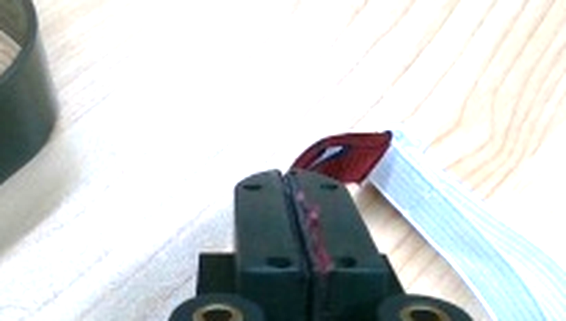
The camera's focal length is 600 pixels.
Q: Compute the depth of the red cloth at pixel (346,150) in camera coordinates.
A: About 123 mm.
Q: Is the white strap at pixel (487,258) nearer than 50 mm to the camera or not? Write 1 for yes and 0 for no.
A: 0
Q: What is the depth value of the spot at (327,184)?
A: About 106 mm.
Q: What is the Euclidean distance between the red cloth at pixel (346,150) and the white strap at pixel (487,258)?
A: About 34 mm.
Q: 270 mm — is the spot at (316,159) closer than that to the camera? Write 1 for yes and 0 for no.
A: 1
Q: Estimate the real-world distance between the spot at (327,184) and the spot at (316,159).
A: About 21 mm.
